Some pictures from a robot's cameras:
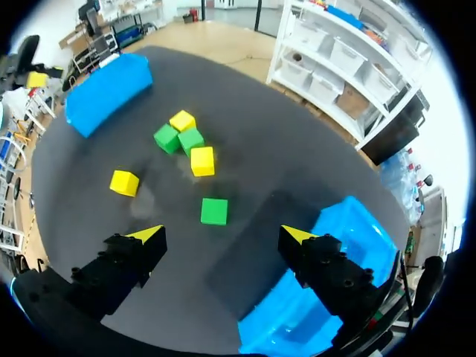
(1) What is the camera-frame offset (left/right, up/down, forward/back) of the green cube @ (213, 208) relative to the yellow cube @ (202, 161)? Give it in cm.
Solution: 1.7 to the right, then 5.7 down, then 2.3 back
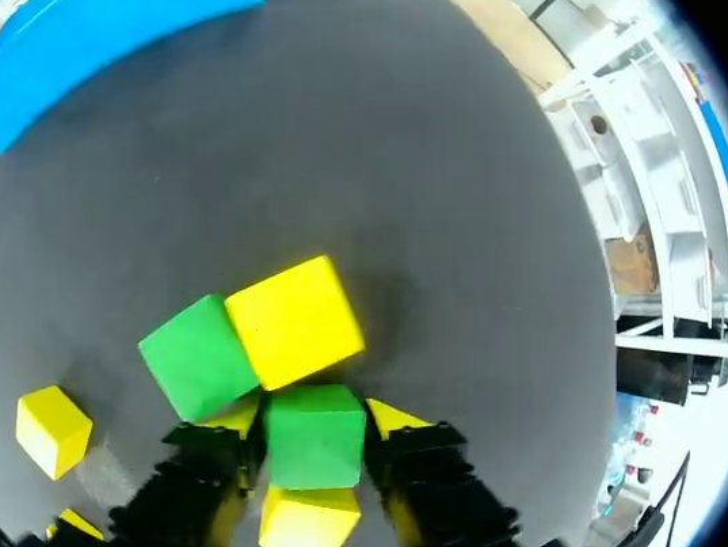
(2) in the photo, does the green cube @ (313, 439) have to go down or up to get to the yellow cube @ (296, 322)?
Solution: up
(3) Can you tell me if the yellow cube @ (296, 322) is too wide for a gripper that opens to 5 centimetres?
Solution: no
